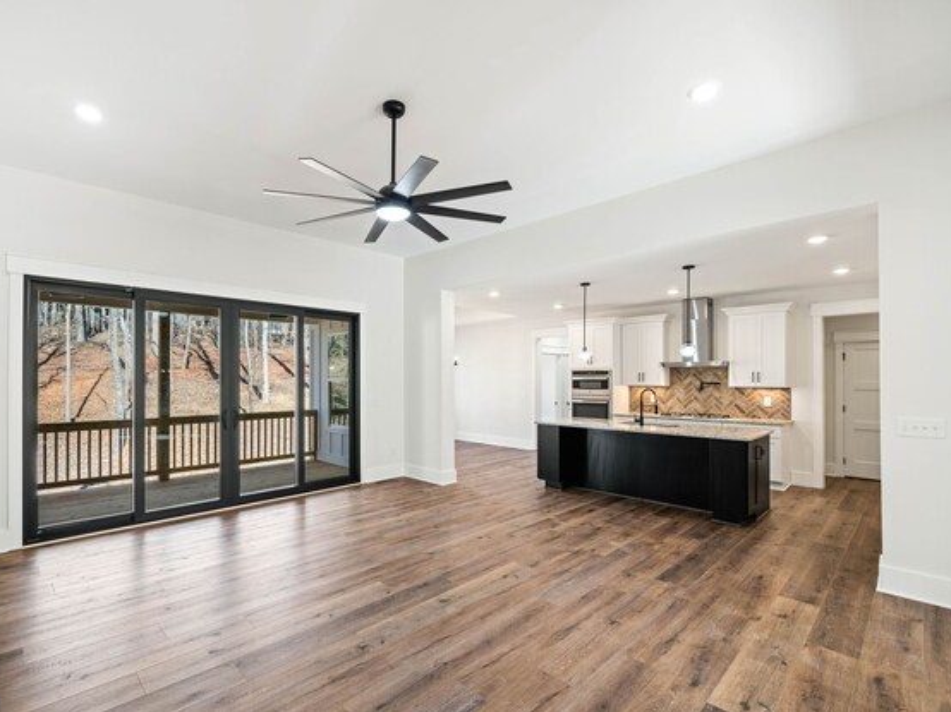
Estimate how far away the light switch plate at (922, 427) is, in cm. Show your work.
Edge pixels: (897, 426), (946, 429)
Physical size ≈ 29.9 cm
Size in pixels = sqrt((946 - 897)^2 + (429 - 426)^2) = 49 px
Focal length ≈ 490 px
Depth = focal length * physical size / size in pixels = 490 * 29.9 / 49 = 299.0 cm
